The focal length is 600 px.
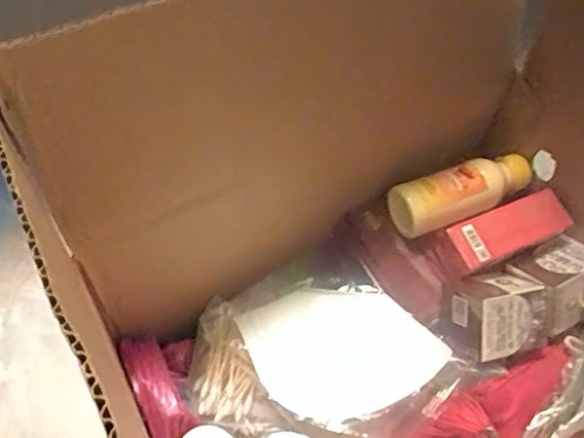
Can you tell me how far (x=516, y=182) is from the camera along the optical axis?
472 millimetres

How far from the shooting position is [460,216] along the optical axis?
0.450m

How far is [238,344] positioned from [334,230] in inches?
4.98

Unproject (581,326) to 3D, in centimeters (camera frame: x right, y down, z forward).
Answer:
(20.9, 7.8, 43.5)

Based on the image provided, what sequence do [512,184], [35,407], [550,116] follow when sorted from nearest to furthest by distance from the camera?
1. [550,116]
2. [512,184]
3. [35,407]

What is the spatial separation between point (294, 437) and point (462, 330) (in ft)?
0.457

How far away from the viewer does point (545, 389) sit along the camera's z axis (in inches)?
16.51

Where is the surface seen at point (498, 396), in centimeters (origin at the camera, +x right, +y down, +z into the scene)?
(13.9, 12.0, 40.7)

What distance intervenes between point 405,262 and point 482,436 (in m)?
0.139

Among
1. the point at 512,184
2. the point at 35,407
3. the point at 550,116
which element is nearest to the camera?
the point at 550,116

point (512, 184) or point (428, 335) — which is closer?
point (428, 335)

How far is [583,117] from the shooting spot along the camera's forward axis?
1.354ft

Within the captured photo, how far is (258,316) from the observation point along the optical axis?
1.472 ft

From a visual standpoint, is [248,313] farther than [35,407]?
No

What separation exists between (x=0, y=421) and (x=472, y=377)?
0.407 m

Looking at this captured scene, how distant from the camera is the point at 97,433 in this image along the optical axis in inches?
20.83

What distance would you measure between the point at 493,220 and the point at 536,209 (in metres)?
0.034

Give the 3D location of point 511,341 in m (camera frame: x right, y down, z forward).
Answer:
(0.151, 0.084, 0.413)

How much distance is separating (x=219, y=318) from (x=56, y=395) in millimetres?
202

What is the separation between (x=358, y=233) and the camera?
491 mm

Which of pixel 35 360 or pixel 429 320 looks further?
pixel 35 360

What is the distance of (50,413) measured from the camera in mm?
537

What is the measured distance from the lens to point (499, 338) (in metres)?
0.407
